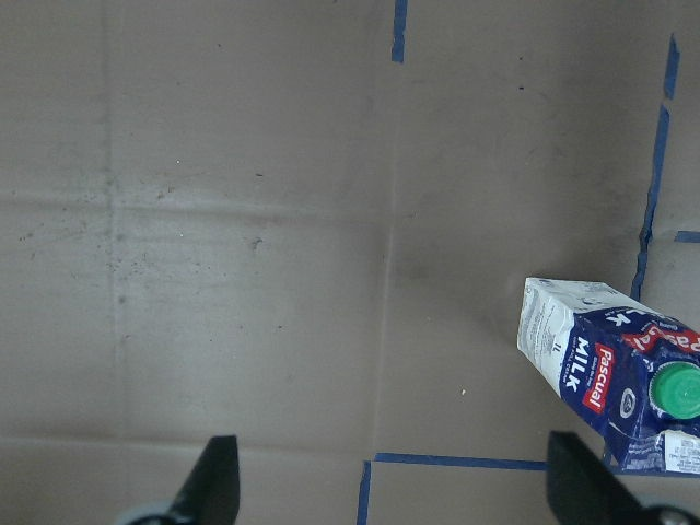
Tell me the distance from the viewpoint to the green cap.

Approximately 28.5 centimetres.

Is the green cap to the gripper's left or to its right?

Right!

